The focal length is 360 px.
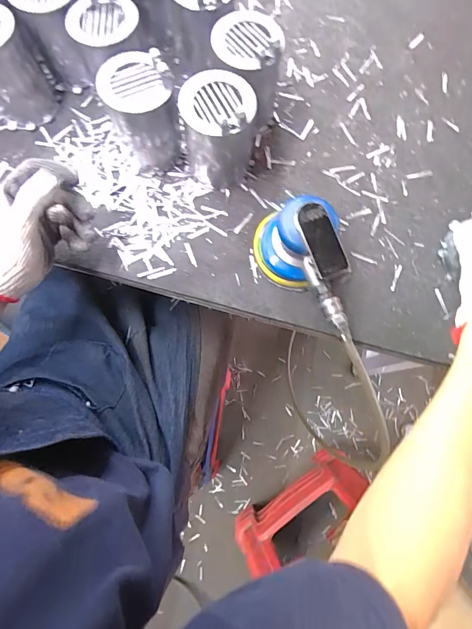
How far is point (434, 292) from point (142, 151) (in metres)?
0.431

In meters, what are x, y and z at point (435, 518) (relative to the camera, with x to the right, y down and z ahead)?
(0.151, 0.155, 0.275)

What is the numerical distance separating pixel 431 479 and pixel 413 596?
0.083m

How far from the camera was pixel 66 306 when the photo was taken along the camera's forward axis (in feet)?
1.905

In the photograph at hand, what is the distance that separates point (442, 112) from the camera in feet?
1.775

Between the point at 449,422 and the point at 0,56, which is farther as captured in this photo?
the point at 0,56

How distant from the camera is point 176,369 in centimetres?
53.6

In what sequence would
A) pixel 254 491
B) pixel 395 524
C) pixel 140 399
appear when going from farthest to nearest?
1. pixel 254 491
2. pixel 140 399
3. pixel 395 524

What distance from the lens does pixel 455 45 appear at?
0.563m

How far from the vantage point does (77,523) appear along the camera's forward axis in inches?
8.22

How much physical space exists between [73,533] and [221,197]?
426mm

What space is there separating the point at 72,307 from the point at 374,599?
537mm

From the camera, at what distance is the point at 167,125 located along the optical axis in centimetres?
44.1

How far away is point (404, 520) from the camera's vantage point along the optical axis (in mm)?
280

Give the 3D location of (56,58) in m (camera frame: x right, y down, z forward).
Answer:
(-0.262, -0.373, 0.510)

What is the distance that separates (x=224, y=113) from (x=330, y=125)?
0.720 ft

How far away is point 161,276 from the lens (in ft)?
1.562

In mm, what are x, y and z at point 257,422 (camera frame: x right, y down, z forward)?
(68, 356, 1189)

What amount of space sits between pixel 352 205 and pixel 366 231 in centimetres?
4.4

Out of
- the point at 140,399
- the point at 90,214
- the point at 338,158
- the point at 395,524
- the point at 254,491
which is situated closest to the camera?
the point at 395,524

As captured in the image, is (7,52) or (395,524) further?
(7,52)

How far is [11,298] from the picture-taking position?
1.332 feet

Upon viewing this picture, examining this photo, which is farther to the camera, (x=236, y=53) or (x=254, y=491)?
(x=254, y=491)
